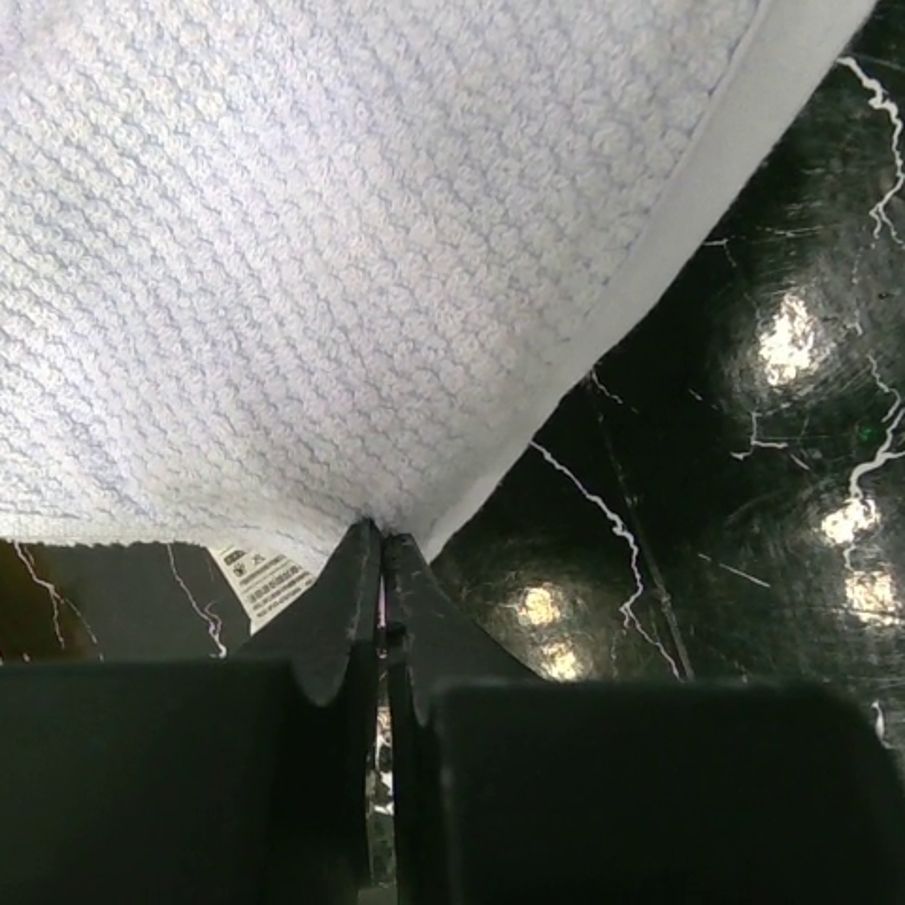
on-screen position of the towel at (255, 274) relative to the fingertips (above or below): above
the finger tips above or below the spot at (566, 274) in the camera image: below
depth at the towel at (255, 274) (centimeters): 12.5
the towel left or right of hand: left
